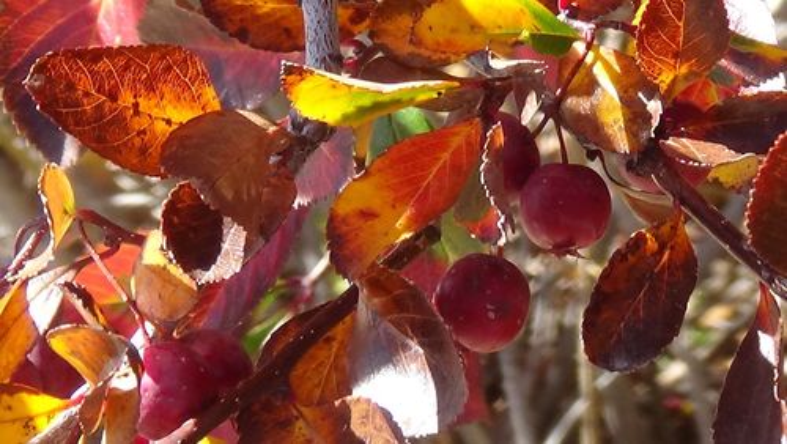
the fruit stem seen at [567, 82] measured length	0.02 m
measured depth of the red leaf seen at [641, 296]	0.31 m
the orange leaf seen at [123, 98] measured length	0.03 m
